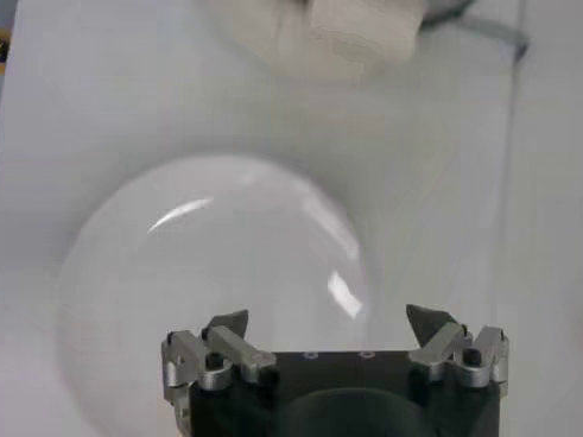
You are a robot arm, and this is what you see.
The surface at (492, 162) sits 0.524 m from the camera.
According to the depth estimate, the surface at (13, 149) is 0.368 m from the camera.
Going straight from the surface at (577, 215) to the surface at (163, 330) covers 0.598 m.
